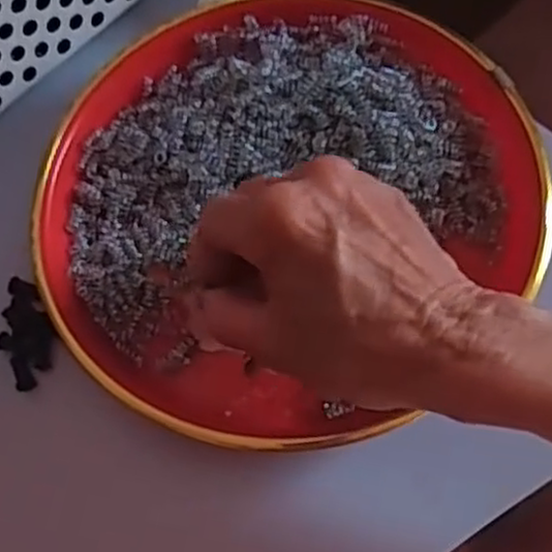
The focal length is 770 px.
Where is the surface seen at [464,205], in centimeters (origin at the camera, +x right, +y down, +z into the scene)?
(8.5, -3.1, 35.0)

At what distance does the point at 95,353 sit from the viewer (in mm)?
326

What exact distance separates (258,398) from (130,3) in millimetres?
224

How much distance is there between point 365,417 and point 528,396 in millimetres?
92

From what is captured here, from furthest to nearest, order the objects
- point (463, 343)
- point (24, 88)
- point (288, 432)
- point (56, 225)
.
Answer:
point (24, 88) → point (56, 225) → point (288, 432) → point (463, 343)

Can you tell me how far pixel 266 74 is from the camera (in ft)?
1.217

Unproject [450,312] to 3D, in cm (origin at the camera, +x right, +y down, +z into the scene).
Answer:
(5.8, 1.2, 25.3)

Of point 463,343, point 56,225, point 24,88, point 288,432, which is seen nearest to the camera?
point 463,343

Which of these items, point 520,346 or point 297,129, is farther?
point 297,129

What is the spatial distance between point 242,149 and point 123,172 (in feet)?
0.187

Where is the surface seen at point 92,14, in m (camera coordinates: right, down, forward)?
(-0.091, -0.129, 0.406)

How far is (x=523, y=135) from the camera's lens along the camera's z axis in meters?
0.346

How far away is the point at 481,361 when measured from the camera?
24.0 centimetres

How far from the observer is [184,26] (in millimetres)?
385

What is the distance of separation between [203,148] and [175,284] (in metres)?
0.064

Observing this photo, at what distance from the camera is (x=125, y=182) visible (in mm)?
368

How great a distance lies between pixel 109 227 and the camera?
36.0 centimetres

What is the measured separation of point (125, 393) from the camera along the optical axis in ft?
1.054

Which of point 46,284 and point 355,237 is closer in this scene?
point 355,237

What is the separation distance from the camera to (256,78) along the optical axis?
14.65 inches

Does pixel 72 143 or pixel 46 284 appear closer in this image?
pixel 46 284

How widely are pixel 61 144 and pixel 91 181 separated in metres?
0.021

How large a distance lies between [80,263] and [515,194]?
19.6 cm
